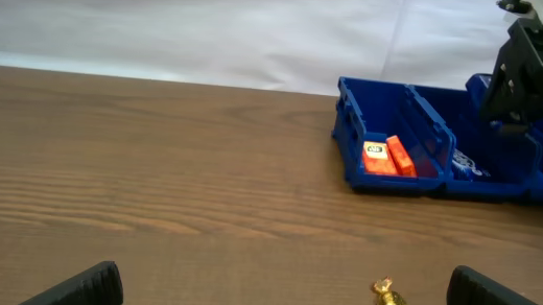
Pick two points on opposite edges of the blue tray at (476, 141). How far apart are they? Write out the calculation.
Actual size ≈ 15.3 cm
Edges: (473, 196), (481, 75)
Size in the image = sqrt((481 - 473)^2 + (196 - 75)^2) = 121 px
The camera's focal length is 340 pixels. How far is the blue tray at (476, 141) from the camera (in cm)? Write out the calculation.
Depth = focal length * actual size / size in the image = 340 * 15.3 / 121 = 43.0 cm
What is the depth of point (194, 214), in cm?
34.0
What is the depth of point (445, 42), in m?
0.590
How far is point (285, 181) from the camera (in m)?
0.404
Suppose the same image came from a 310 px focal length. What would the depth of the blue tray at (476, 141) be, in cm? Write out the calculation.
Depth = focal length * actual size / size in the image = 310 * 15.3 / 121 = 39.2 cm
